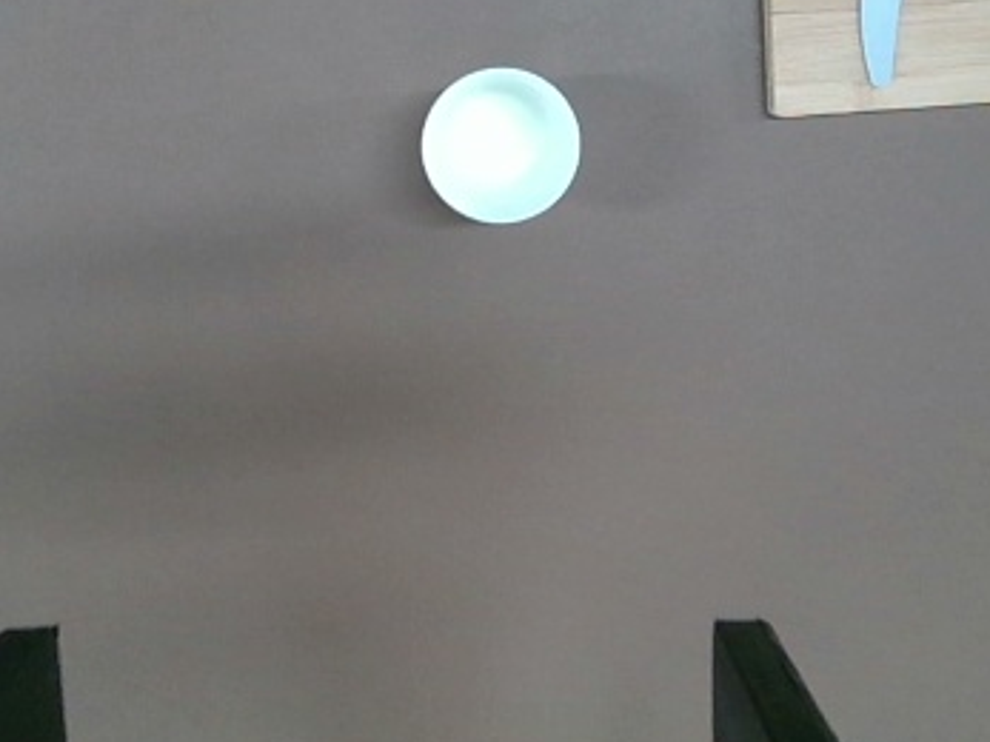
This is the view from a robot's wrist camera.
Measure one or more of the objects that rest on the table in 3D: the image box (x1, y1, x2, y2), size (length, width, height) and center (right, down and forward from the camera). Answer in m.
- small white bowl: [422, 68, 579, 225]; [0.077, 0.076, 0.058]; [0.004, -0.120, 0.582] m

